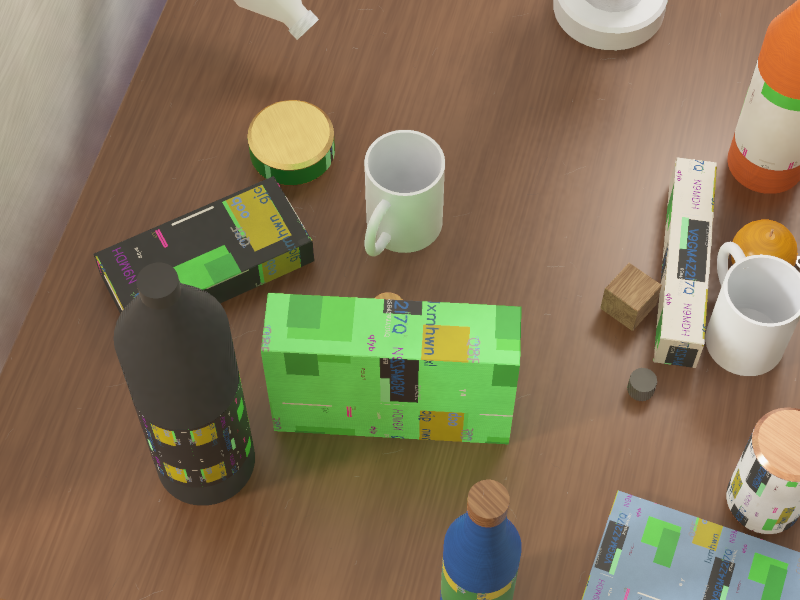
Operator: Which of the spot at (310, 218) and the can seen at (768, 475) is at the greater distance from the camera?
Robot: the spot at (310, 218)
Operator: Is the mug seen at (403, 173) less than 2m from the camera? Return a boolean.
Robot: true
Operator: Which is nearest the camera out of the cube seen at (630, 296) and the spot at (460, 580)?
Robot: the spot at (460, 580)
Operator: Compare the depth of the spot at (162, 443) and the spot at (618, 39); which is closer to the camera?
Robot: the spot at (162, 443)
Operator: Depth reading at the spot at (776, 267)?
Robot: 1.36m
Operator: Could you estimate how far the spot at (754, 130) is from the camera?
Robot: 1.43m
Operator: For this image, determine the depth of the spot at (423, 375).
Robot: 1.26m
